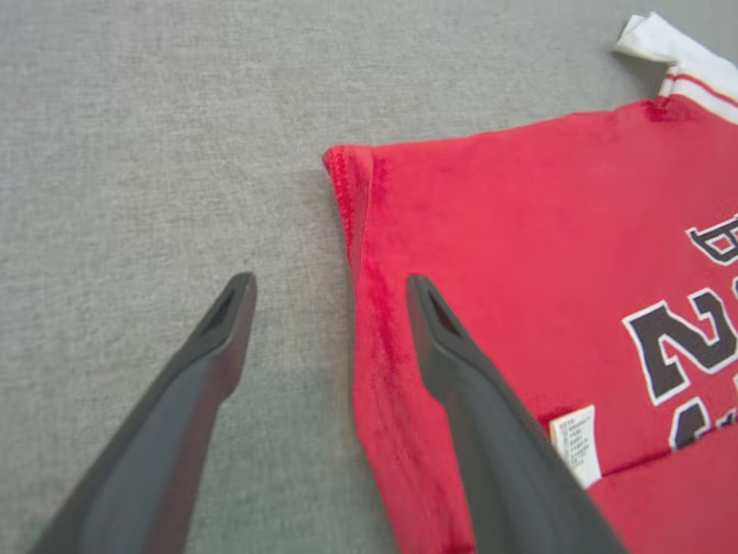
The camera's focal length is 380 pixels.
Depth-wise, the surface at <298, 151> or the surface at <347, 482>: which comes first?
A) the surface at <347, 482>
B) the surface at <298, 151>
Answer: A
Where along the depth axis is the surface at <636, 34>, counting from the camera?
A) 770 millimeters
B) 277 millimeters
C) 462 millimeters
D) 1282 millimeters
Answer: B
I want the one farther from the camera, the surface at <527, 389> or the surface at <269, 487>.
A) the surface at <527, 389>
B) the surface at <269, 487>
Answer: A
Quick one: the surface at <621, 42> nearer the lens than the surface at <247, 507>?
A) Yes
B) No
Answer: B
